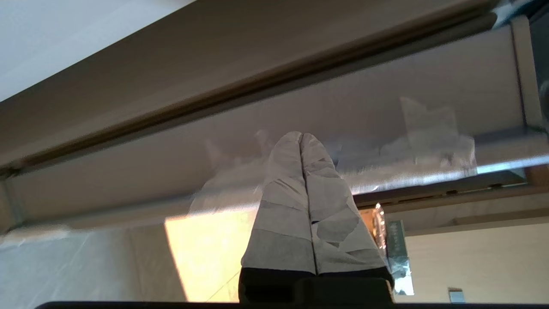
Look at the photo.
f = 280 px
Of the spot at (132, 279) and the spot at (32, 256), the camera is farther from the spot at (132, 279).
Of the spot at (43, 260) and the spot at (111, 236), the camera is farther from the spot at (111, 236).
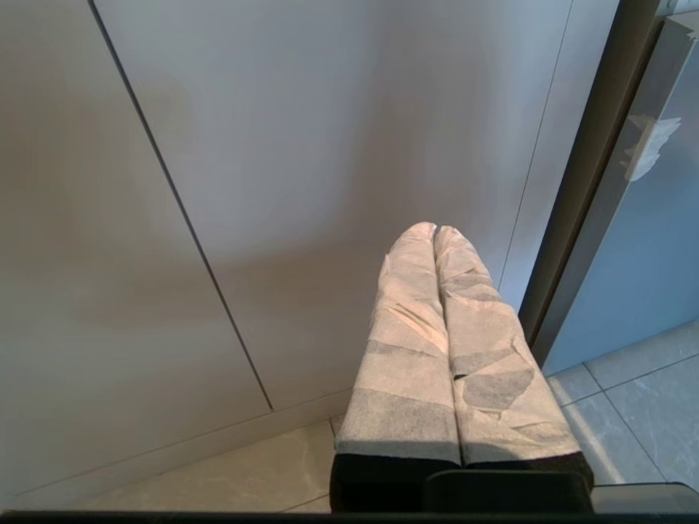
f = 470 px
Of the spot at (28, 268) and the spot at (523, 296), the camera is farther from the spot at (523, 296).
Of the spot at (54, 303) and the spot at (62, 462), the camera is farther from the spot at (62, 462).
